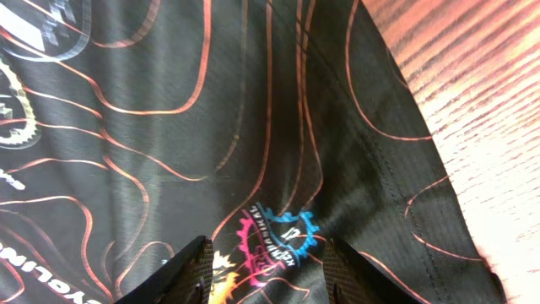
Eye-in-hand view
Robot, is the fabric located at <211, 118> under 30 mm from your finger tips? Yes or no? no
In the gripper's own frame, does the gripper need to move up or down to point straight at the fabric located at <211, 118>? up
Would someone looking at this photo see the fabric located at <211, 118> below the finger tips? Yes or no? no
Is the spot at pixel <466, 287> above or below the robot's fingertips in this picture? below
